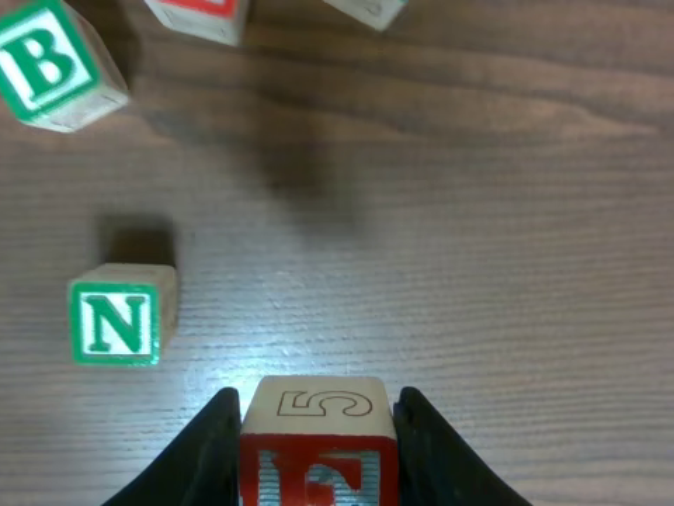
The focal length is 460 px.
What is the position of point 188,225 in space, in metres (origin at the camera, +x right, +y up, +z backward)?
(-0.059, 0.011, -0.178)

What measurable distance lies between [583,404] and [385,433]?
179 mm

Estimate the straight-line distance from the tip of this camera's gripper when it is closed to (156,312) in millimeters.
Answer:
81

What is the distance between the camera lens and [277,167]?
179 mm

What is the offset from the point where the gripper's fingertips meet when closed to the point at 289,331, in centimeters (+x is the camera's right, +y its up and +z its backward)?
(-1.4, 0.1, -9.7)

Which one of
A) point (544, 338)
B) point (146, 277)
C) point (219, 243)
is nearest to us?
point (146, 277)

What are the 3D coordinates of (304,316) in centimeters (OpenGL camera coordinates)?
(-1.4, -2.7, -19.1)

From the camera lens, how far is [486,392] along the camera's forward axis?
20.9 centimetres

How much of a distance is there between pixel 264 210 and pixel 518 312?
0.392 feet

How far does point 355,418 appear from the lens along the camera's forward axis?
8.3 centimetres

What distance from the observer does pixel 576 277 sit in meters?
0.206

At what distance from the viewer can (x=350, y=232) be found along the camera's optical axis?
18.8 centimetres

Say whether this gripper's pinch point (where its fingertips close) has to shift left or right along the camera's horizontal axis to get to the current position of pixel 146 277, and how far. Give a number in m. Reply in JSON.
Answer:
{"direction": "left", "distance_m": 0.062}

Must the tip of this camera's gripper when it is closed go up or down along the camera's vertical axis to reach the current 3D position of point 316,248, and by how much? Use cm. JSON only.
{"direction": "up", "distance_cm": 3.6}

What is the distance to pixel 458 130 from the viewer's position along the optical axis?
0.187 meters

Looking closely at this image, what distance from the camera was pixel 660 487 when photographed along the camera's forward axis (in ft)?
0.760

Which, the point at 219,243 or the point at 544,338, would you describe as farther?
the point at 544,338

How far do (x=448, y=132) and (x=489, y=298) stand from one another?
0.073m

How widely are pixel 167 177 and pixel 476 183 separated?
125 millimetres

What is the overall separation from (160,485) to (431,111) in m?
0.164

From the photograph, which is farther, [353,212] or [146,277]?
[353,212]

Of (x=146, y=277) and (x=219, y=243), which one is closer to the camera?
(x=146, y=277)

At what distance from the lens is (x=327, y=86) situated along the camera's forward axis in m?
0.177

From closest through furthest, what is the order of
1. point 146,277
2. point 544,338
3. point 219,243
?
point 146,277 → point 219,243 → point 544,338

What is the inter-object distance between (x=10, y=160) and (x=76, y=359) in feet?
0.263

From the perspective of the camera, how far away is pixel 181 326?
185mm

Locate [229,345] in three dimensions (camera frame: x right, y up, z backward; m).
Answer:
(-0.045, -0.038, -0.189)
